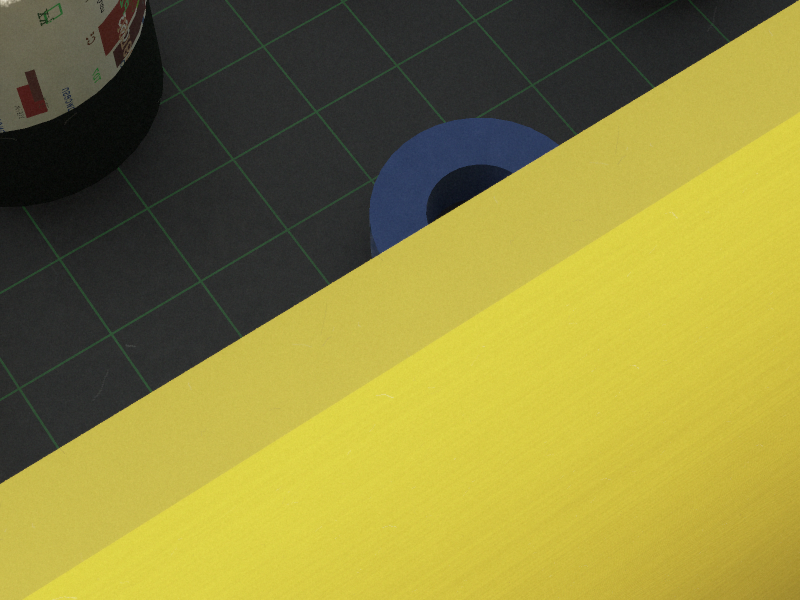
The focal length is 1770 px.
In this image, the depth of pixel (479, 183) is roughly 21 in.
The depth at pixel (95, 89) is 20 in.
Taking depth into account, pixel (134, 41) and pixel (479, 183) are 4 in apart.
The z-distance from the camera to pixel (102, 106) is 20 in.
A string stretched from pixel (771, 559) to pixel (158, 23) would measure 12 in.
